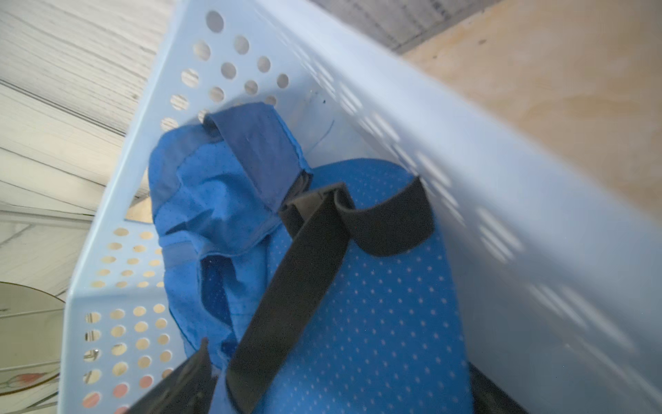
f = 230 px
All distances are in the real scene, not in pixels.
How far would I have to move to get from point [150, 174] to point [198, 365] in a straight line? Reply in plain English. Answer: Roughly 101 mm.
Relative to the camera, is point [249, 120] nearer than point [70, 33]? Answer: yes
Point [539, 64] is how far from the camera? Reply in plain English. Answer: About 83 mm.
Point [150, 174] and point [602, 19]: which one is nearer to the camera? Reply in plain English. Answer: The nearer one is point [602, 19].
